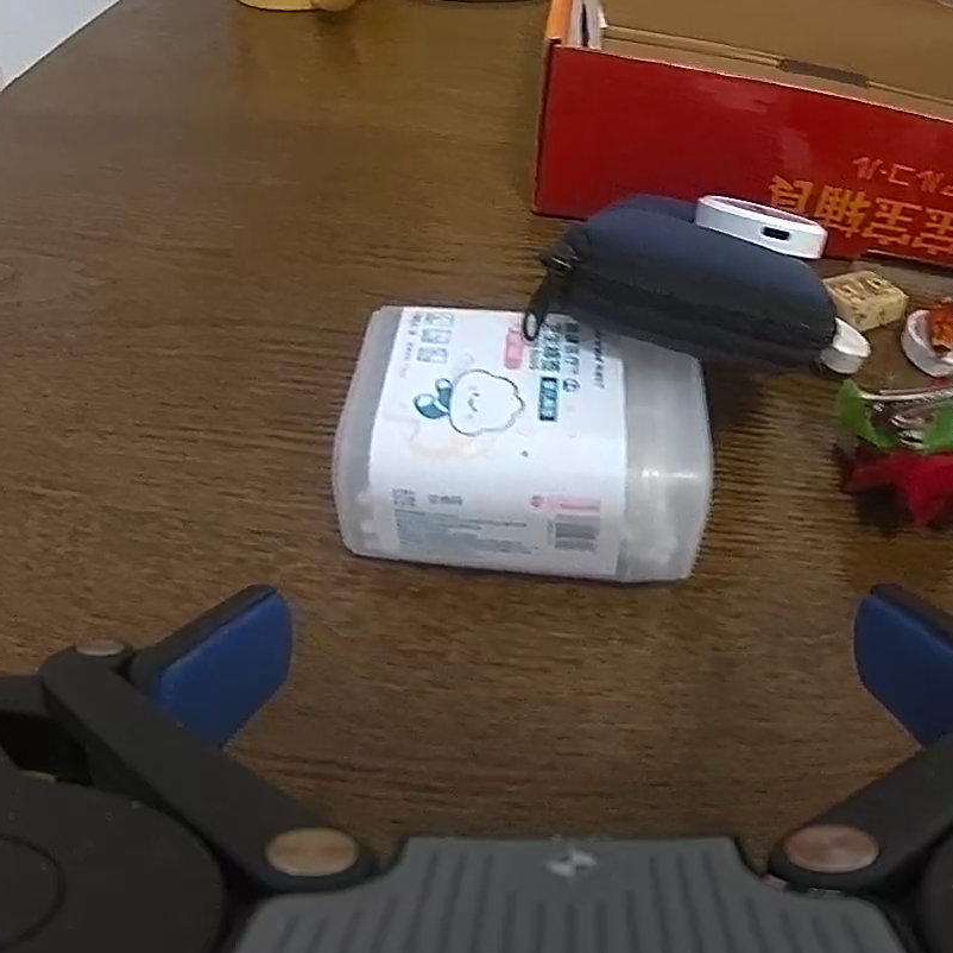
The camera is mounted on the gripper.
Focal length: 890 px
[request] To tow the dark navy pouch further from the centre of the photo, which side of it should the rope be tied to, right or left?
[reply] right
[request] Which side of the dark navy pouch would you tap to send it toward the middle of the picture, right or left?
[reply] right
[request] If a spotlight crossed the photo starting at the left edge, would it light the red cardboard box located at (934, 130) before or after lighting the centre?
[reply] after
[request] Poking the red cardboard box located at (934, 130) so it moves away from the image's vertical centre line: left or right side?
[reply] left
